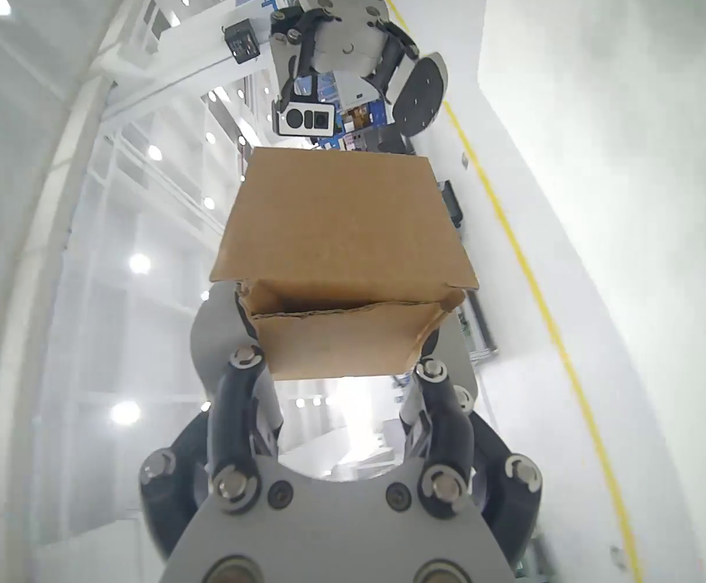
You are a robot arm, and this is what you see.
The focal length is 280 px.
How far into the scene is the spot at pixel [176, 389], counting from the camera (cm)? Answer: Maybe 654.2 cm.
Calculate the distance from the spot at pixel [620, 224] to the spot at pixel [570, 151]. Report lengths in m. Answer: I'd say 0.121 m.
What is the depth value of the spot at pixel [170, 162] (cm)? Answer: Approximately 781.0 cm.
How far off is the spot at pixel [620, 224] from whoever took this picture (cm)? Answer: It's roughly 32.2 cm from the lens.
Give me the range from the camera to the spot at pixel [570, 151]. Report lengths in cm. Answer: Close to 37.1 cm.
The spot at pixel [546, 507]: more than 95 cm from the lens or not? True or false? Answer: true
